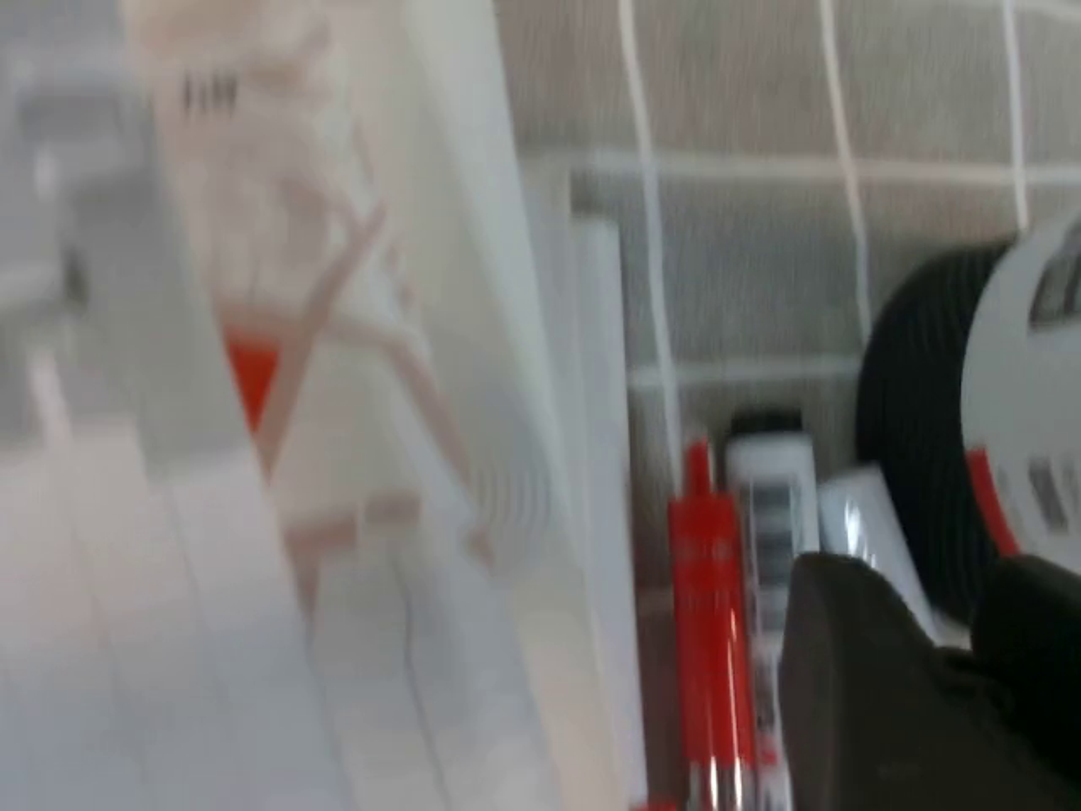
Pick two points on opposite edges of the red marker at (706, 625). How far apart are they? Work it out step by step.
Real span ~ 1.1 cm
Edge pixels: (678, 628), (744, 623)
Span in the image = sqrt((744 - 678)**2 + (628 - 623)**2) = 66 px
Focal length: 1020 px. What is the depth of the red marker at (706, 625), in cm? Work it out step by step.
Depth = focal length * real span / span in the image = 1020 * 1.1 / 66 = 17.0 cm
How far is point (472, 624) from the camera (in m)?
0.132
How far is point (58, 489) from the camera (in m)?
0.100
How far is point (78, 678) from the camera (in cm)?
9.8
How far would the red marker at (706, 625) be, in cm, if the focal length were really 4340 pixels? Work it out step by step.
Depth = focal length * real span / span in the image = 4340 * 1.1 / 66 = 72.3 cm
